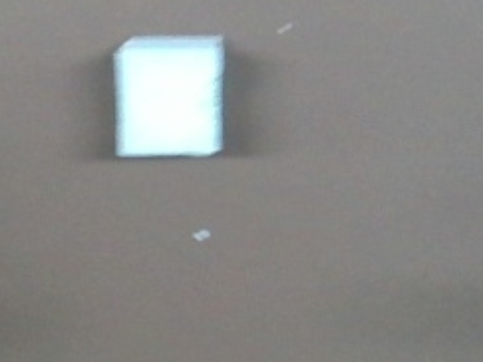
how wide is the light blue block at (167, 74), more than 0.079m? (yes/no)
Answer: No.
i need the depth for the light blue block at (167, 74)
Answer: That's 44.1cm.
